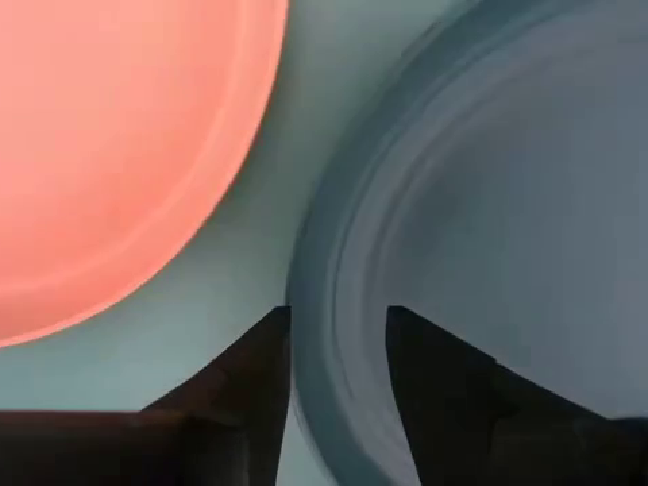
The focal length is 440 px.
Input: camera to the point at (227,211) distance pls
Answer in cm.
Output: That's 13.4 cm.
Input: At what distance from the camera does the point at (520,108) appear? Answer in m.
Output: About 0.135 m from the camera.
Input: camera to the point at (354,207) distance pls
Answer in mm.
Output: It's about 135 mm away.
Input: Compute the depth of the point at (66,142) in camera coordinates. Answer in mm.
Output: The depth is 119 mm.
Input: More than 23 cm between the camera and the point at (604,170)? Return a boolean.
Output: false
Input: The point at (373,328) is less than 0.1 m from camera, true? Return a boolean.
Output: false
